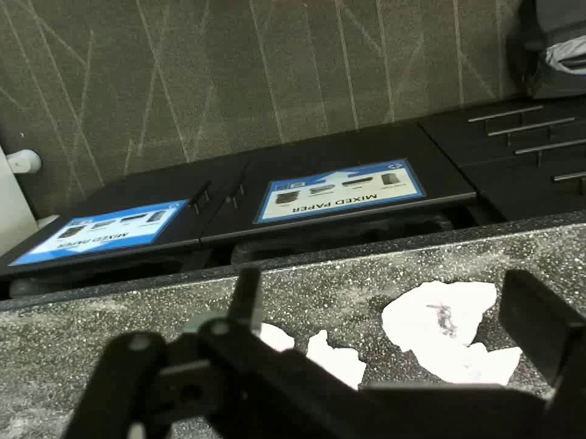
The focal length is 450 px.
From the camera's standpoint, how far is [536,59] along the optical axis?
105.2 cm

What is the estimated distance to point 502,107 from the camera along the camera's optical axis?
1.148 metres

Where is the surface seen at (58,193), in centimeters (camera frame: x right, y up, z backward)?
(-79.6, 8.8, -152.9)

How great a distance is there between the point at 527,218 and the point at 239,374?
0.562 m

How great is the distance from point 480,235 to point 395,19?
34.26 inches

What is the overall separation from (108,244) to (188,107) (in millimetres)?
656

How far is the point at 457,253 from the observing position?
0.534 meters

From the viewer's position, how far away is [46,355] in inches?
25.75

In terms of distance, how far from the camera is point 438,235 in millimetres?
551

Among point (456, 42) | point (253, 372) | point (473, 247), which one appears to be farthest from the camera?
point (456, 42)

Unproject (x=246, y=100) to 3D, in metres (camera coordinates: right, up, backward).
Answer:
(-0.138, 0.353, -1.325)

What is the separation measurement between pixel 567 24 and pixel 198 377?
4.038 feet

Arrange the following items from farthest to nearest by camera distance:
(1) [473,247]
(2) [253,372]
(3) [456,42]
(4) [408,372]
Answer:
(3) [456,42] → (4) [408,372] → (1) [473,247] → (2) [253,372]

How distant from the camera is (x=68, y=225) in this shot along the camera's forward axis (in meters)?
1.009

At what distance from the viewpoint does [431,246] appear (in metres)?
0.534

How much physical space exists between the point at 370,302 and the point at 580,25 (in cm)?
89.8

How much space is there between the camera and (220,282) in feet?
1.900

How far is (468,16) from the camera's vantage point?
46.43 inches

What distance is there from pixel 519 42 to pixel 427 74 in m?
0.235

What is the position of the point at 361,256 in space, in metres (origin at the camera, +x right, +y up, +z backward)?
(0.084, -0.046, -0.548)

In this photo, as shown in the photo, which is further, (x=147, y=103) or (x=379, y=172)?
(x=147, y=103)

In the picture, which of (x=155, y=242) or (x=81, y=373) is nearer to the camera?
(x=81, y=373)
